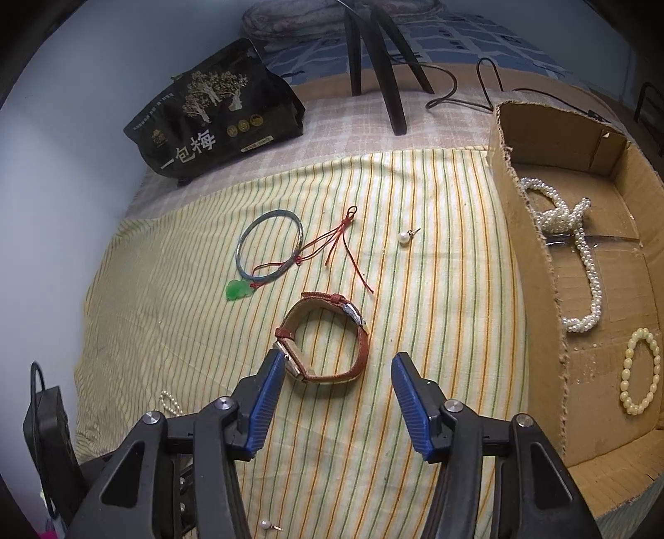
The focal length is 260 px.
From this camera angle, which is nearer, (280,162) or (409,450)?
(409,450)

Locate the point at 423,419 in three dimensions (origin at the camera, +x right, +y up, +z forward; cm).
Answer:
(2.7, -4.0, 6.7)

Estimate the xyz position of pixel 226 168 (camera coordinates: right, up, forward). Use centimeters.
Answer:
(-15.0, 16.7, 30.4)

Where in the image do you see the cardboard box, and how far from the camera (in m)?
[535,265], 0.099 m

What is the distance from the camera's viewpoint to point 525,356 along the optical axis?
0.122 m

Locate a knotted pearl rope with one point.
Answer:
[581,245]

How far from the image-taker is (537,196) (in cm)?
14.5

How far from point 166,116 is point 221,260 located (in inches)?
9.20

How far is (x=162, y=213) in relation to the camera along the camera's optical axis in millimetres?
322

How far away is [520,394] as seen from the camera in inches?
4.53

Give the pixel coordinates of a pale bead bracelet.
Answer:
(640, 377)

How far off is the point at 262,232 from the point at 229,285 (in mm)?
58

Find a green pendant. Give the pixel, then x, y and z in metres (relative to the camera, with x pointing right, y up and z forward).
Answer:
(237, 290), at (-0.084, -0.002, 0.211)

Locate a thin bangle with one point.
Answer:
(270,245)

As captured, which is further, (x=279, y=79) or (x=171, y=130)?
(x=171, y=130)

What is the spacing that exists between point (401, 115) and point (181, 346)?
0.330 meters

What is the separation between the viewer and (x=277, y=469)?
0.475 feet

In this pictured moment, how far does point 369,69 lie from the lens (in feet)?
1.038

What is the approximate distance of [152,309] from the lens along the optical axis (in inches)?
9.70

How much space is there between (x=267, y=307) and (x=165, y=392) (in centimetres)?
14.6

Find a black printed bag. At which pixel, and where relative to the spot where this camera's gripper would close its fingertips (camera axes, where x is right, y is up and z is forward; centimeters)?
(216, 111), offset (-14.8, 25.6, 10.6)

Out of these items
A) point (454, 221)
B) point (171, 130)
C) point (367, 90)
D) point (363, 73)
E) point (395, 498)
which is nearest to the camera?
point (395, 498)

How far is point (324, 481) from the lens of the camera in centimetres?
13.3
